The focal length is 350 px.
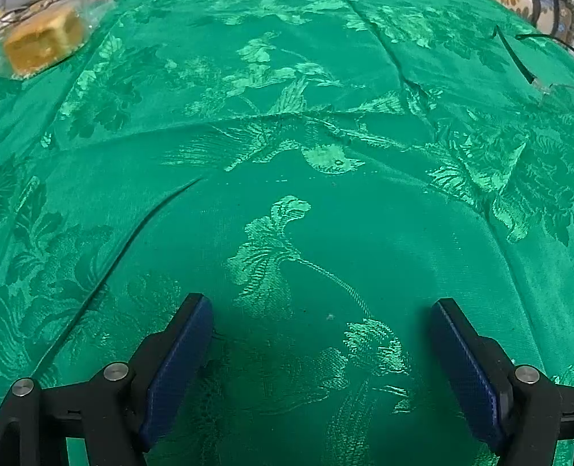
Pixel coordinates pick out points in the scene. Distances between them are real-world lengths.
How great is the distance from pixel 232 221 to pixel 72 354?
0.283 ft

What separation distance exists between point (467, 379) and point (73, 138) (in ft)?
0.748

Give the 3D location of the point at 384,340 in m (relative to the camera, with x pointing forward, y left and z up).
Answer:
(0.113, -0.033, -0.037)

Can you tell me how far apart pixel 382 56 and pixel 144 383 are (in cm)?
24.1

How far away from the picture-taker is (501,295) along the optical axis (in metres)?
0.118

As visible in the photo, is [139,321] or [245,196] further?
[245,196]

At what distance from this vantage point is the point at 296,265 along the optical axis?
13.1 centimetres

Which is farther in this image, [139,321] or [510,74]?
[510,74]

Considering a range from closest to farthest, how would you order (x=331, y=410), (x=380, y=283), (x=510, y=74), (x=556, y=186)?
1. (x=331, y=410)
2. (x=380, y=283)
3. (x=556, y=186)
4. (x=510, y=74)

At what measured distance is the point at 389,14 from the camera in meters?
0.273

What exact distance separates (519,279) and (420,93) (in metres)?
0.129

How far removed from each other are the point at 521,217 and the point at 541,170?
0.044 meters

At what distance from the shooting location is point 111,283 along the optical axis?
5.07 inches

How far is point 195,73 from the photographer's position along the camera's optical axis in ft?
0.706

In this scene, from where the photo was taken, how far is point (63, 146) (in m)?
0.180

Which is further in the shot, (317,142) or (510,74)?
(510,74)

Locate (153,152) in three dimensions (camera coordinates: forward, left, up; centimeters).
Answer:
(17.1, 7.0, 4.1)

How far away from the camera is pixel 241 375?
0.358 feet

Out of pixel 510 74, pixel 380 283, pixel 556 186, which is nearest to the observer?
pixel 380 283

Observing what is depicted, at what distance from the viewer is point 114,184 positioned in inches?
6.25

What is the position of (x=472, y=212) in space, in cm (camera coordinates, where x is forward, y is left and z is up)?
(14.1, -8.2, 0.8)

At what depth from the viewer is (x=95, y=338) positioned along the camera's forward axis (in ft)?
0.380

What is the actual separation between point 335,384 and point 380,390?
1.5cm
